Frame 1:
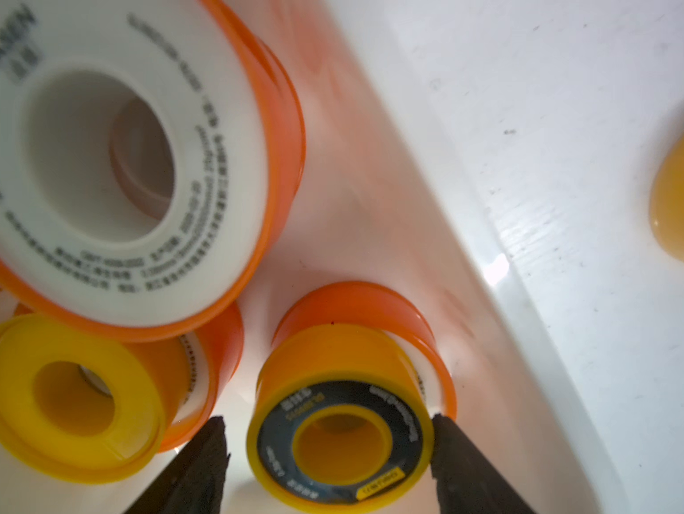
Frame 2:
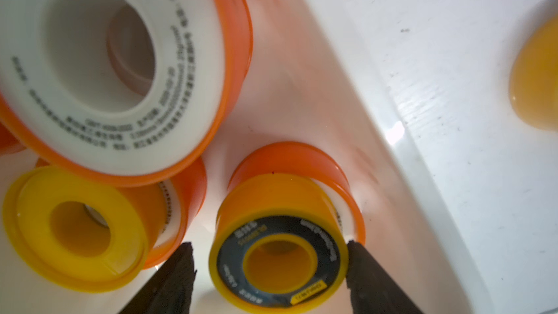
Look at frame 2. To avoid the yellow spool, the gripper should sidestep right.
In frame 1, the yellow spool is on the left.
